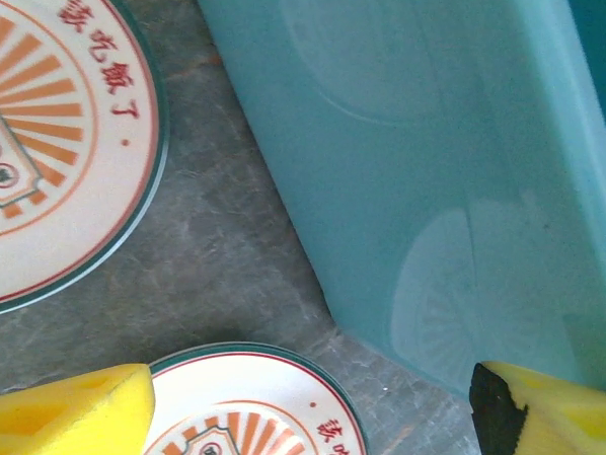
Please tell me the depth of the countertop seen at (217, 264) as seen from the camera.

Around 22 cm.

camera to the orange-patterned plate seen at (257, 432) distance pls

Maybe 22 cm.

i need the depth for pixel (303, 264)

24 cm or so.

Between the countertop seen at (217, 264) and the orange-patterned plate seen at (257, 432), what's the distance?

About 10 cm, straight-line.

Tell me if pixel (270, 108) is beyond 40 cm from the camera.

no

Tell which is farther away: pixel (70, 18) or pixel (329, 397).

It's pixel (329, 397).

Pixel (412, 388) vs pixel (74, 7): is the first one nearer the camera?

no

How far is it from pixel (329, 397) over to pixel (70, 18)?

approx 24 cm

